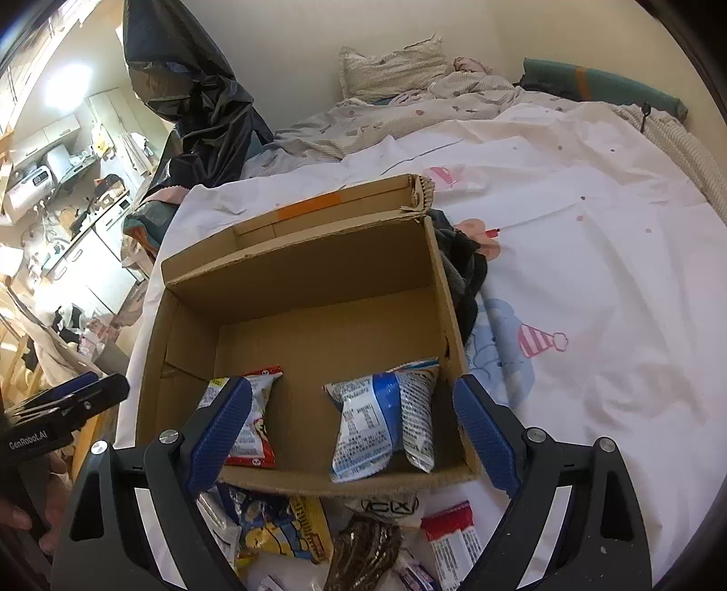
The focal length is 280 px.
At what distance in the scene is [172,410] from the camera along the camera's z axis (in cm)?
23.1

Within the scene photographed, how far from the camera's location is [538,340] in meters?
0.211

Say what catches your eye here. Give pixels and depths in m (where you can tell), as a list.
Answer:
- brown cookie pack [364, 550]
- open cardboard box [300, 268]: 0.246 m
- red-and-white snack bag [259, 409]: 0.234 m
- blue-yellow bag [282, 528]: 0.156 m
- blue-and-white snack bag [377, 423]: 0.173 m

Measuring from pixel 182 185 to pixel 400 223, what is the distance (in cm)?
61.8

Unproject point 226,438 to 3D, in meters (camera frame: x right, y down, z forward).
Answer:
(-0.043, 0.047, 0.081)

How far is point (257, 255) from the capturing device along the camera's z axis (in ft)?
0.746

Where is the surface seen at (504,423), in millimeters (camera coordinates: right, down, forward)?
(47, 38, 72)

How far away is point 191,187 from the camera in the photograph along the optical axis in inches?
23.11

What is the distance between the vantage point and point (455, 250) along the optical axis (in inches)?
11.16

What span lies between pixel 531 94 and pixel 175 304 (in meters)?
1.166

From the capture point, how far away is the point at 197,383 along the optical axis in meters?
0.278

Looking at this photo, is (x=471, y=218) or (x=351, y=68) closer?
(x=471, y=218)

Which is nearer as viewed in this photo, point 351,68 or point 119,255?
point 351,68

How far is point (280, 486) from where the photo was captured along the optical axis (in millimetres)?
138

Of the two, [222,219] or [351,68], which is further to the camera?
[351,68]

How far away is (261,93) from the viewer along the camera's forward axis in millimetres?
1130

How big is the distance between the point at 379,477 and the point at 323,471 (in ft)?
0.214

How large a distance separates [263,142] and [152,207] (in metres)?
0.871
